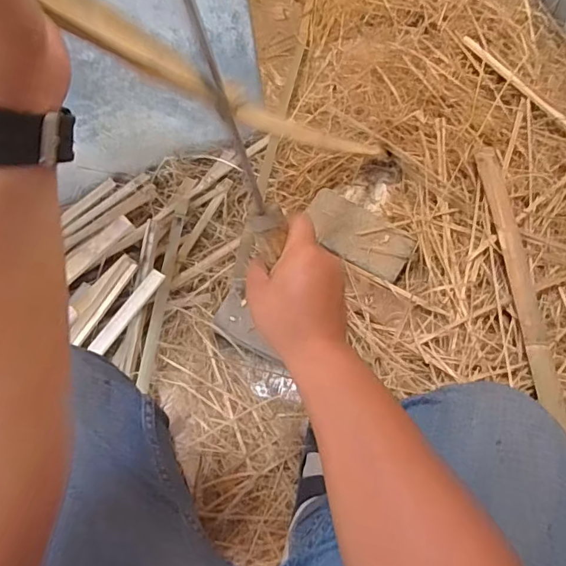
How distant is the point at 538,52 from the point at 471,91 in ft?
0.612

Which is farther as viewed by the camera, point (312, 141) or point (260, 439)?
point (312, 141)

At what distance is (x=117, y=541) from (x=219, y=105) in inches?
13.79

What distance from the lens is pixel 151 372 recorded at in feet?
2.600

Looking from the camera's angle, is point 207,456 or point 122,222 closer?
point 207,456

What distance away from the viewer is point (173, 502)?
0.445 meters

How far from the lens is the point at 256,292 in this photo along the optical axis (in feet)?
1.334

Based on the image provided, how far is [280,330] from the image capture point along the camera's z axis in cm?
39.0

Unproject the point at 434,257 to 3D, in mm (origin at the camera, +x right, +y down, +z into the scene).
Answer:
(267, -45, 810)

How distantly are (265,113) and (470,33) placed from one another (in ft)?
1.511

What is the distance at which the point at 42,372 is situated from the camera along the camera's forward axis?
0.219 meters

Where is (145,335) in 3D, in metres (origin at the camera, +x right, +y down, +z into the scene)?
(-0.225, 0.085, 0.810)

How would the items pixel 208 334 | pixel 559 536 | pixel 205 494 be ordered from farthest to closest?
pixel 208 334 → pixel 205 494 → pixel 559 536

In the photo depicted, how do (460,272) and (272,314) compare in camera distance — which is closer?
(272,314)

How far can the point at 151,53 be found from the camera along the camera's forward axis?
0.956 ft

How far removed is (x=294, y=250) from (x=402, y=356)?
44.5cm

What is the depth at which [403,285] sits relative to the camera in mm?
840

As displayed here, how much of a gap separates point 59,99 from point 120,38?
0.280 feet

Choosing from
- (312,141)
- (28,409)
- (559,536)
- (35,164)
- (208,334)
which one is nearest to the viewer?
(35,164)

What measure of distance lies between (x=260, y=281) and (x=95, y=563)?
24.9 centimetres

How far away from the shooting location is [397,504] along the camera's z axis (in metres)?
0.300

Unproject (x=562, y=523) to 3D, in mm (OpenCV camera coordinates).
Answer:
(204, 174, 339)

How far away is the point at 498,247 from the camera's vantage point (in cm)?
77.0
